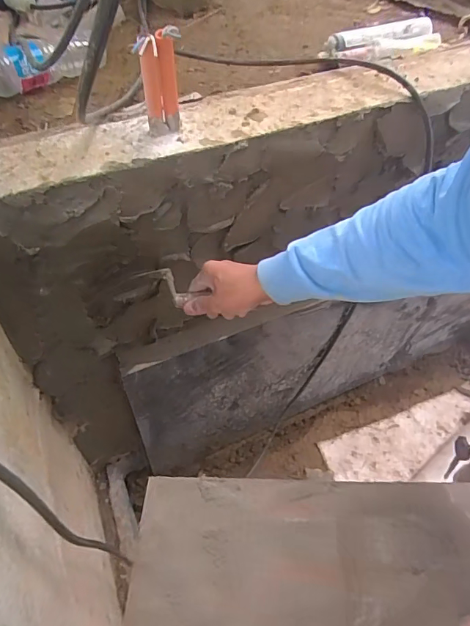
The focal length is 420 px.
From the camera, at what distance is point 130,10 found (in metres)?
0.967

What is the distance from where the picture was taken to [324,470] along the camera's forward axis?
1.258m

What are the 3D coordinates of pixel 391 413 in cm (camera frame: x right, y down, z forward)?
(48.5, 30.6, 138.7)

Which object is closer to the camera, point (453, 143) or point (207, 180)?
point (207, 180)

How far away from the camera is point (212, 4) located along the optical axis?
102.2cm

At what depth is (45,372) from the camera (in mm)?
740

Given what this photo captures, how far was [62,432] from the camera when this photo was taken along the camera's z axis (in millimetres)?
867

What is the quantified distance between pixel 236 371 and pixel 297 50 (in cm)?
77.3

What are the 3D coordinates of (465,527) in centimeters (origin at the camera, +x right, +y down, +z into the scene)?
(17.9, 16.5, 35.9)

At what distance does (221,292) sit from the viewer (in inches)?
20.89

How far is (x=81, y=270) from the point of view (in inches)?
23.74

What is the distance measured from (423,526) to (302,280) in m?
0.252

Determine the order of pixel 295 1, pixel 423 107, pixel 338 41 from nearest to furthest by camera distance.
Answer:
1. pixel 423 107
2. pixel 338 41
3. pixel 295 1

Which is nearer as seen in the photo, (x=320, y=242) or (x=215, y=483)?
(x=215, y=483)

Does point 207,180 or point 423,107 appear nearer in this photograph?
point 207,180

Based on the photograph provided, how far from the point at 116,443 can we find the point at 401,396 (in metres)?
0.920

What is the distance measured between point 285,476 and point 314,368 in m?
0.322

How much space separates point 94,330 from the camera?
73.0cm

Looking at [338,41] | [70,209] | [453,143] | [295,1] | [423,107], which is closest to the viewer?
[70,209]

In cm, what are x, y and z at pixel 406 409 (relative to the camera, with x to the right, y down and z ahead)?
(53.6, 29.6, 139.6)

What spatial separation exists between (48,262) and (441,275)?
0.475 m

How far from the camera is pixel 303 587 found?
1.050 ft

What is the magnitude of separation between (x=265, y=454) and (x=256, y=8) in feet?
4.184
